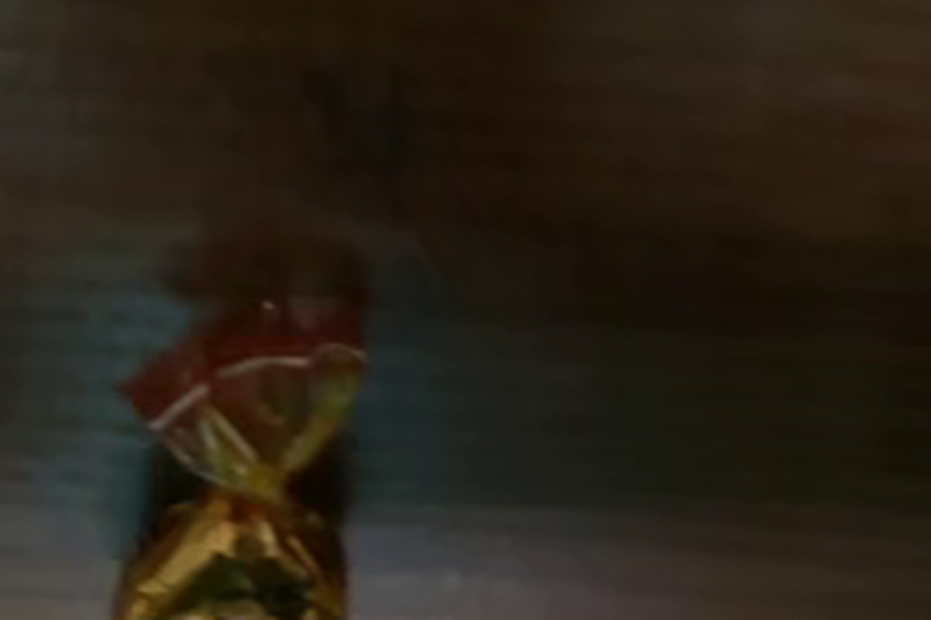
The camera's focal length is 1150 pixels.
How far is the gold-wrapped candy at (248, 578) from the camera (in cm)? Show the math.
Physical span ≈ 1.9 cm
Edge pixels: (128, 570), (344, 585)
Apparent span = √((344 - 128)² + (585 - 570)²) = 217 px
Depth = focal length × physical span / apparent span = 1150 × 1.9 / 217 = 10.1 cm
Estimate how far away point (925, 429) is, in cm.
11.2
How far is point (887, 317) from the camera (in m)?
0.107
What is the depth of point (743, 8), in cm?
9.5
